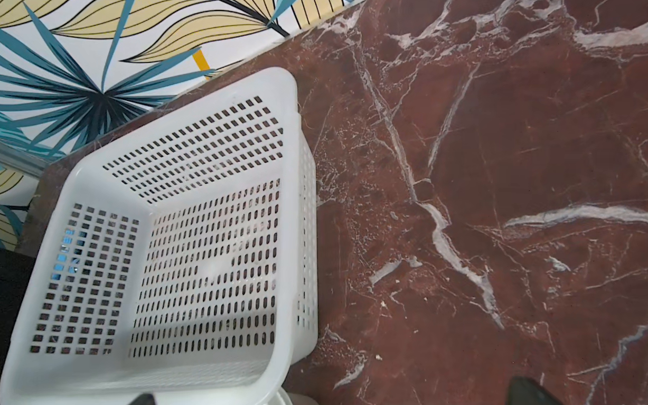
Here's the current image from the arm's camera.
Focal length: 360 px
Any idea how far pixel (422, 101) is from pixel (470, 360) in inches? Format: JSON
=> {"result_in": 9.1}
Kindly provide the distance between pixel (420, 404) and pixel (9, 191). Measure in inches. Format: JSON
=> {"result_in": 36.0}
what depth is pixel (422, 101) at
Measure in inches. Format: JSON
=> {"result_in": 14.4}
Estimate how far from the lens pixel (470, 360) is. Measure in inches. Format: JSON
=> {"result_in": 10.4}
